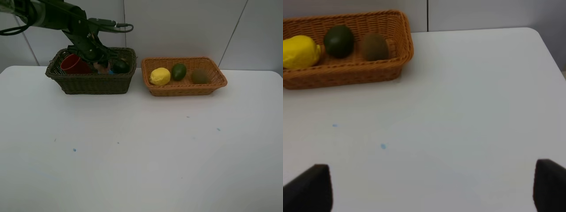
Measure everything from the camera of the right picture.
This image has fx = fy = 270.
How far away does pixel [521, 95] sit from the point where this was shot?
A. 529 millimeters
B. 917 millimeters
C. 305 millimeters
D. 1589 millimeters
A.
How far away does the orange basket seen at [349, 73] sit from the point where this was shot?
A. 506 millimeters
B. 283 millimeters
A.
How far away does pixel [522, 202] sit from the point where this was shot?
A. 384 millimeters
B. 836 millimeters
A.
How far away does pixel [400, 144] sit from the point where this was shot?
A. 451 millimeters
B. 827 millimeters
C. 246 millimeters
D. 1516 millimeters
A.
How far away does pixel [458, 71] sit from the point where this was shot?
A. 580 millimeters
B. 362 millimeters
A.
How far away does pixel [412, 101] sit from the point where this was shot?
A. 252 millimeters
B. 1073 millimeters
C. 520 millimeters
C.
